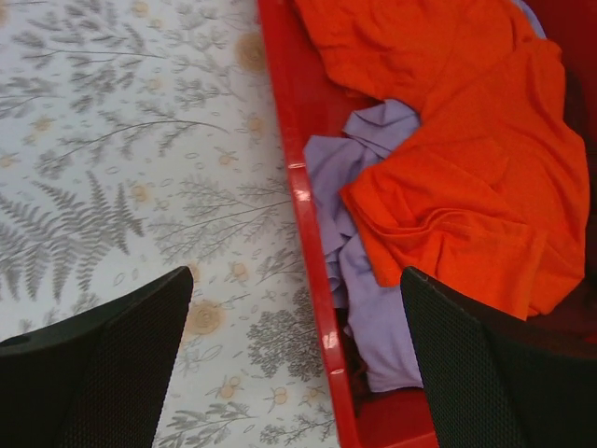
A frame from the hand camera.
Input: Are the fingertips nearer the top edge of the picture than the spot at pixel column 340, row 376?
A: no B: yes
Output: B
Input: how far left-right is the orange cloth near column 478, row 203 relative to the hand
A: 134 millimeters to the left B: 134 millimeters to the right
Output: B
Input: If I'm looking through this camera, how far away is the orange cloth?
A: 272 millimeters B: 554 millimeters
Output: A
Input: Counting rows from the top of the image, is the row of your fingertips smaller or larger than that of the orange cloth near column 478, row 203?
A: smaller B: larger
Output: B
